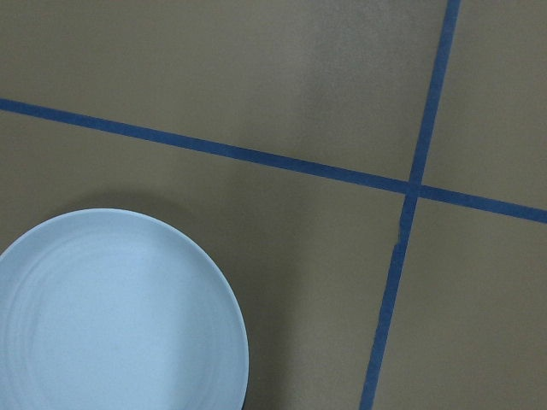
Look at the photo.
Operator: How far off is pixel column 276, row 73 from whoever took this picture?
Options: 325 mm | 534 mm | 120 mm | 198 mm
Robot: 325 mm
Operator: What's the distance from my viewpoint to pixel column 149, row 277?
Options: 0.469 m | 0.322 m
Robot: 0.322 m
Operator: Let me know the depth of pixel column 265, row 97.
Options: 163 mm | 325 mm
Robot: 325 mm
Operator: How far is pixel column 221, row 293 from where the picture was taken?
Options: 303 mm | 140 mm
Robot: 303 mm
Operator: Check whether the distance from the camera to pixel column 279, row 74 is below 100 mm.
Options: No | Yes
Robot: No
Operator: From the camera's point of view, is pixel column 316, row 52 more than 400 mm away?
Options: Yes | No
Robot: No
